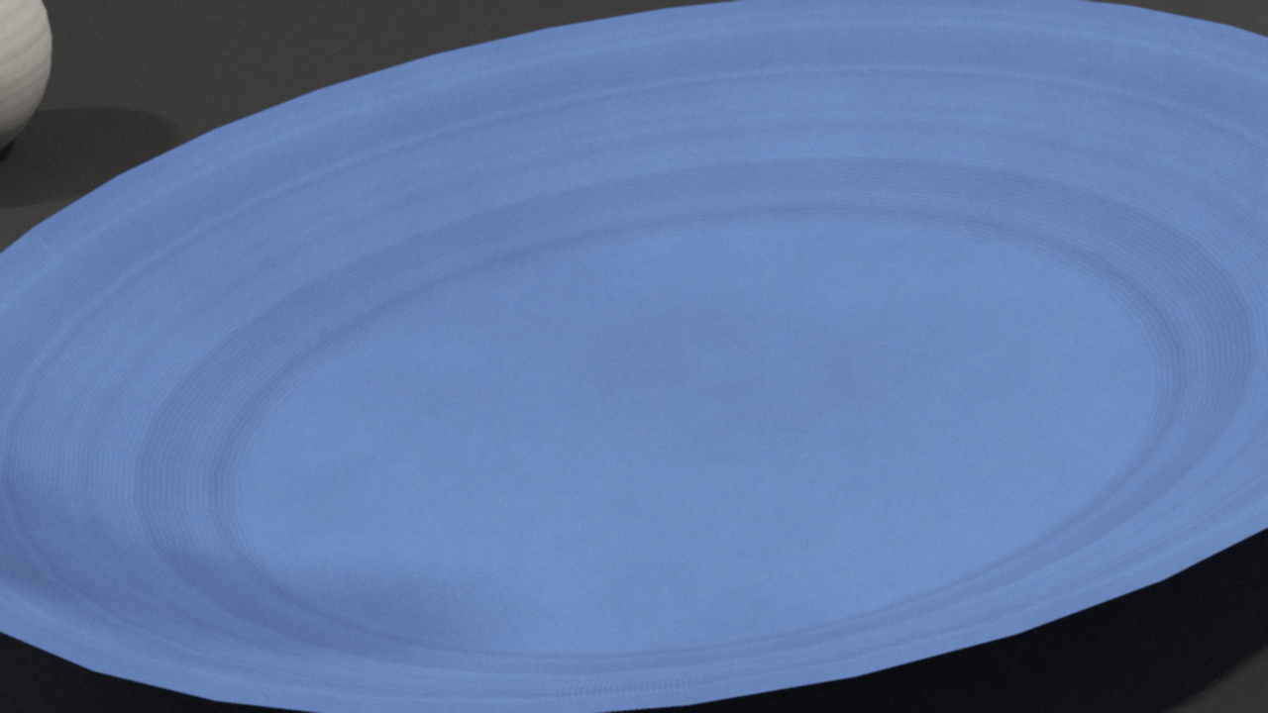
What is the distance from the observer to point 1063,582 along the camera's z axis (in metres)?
0.522

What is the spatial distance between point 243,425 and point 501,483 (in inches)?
1.86

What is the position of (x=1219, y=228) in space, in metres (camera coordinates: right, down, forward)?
(0.085, -0.019, 0.621)

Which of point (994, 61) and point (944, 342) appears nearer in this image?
point (944, 342)

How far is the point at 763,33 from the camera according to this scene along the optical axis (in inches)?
27.12

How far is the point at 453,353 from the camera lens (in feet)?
2.084

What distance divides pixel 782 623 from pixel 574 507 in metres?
0.048

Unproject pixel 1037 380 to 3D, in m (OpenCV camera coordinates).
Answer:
(0.056, 0.003, 0.599)

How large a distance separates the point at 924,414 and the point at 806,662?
3.59 inches

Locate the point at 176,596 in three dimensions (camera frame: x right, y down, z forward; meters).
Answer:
(-0.060, 0.032, 0.564)

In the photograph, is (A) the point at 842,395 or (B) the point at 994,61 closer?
(A) the point at 842,395

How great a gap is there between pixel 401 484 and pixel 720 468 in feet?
0.149

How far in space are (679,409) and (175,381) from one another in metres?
0.076

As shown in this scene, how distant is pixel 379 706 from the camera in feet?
1.652

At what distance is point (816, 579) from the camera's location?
55.6 centimetres

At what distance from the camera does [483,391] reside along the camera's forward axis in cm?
62.2

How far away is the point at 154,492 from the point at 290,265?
0.068 meters

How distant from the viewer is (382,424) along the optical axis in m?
0.617

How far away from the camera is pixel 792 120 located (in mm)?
676

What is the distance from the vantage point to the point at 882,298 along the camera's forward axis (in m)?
0.631
